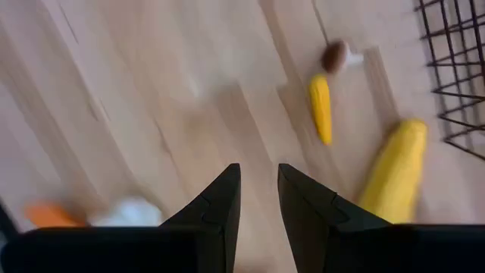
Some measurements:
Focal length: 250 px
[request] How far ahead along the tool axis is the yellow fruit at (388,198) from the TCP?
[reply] Still 3.5 in.
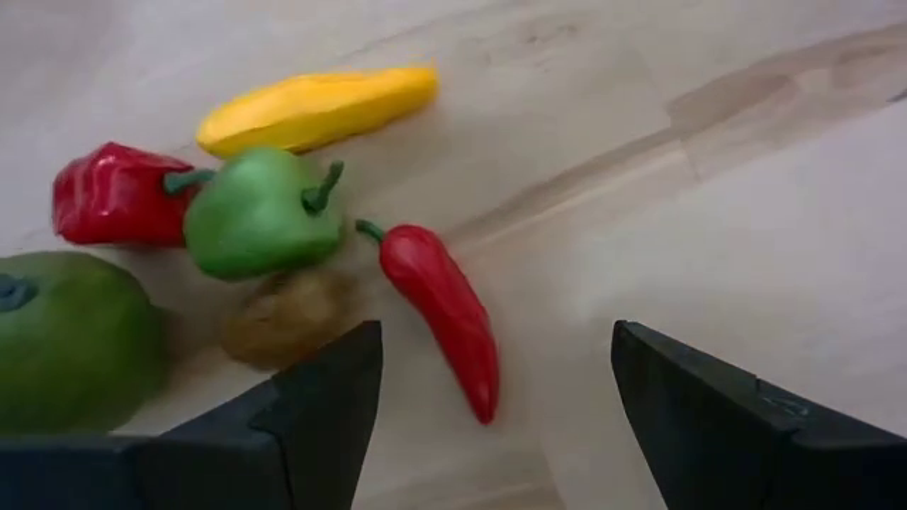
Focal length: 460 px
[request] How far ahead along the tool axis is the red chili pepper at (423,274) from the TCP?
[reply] Still 0.2 in.
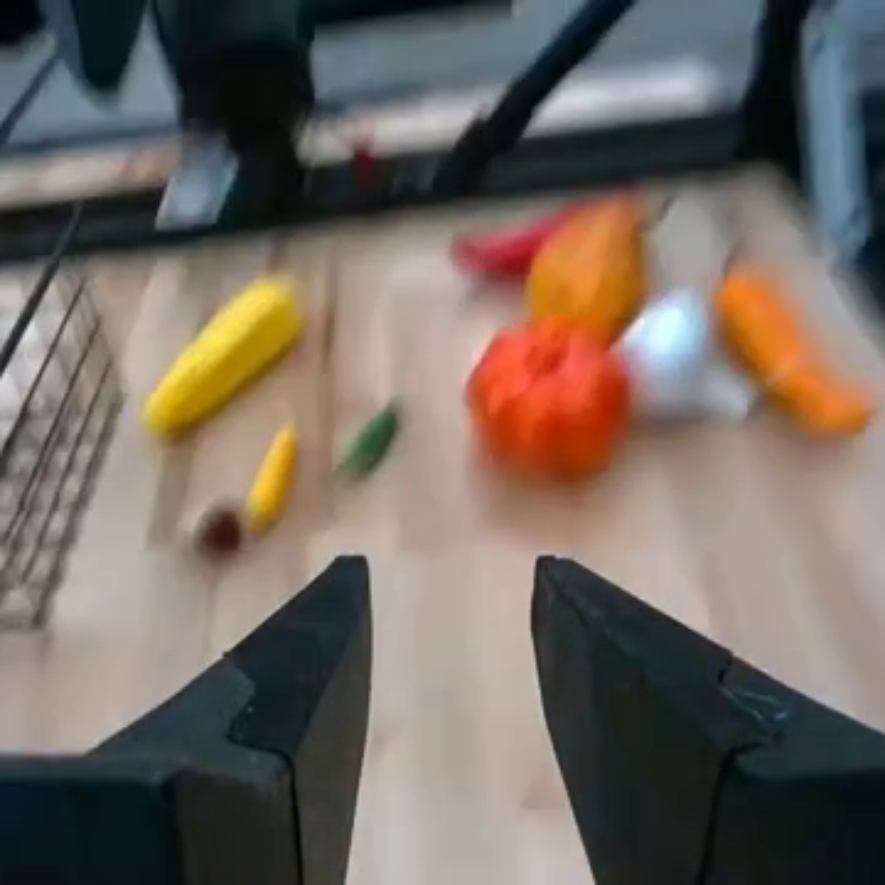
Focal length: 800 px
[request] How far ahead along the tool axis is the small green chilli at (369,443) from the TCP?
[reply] Still 11.9 in.
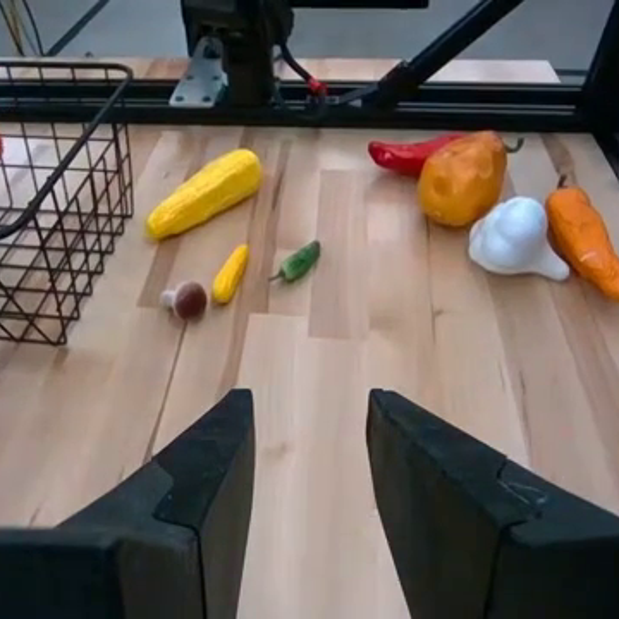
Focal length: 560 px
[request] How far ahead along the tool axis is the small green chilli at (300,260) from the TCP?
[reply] Still 12.8 in.
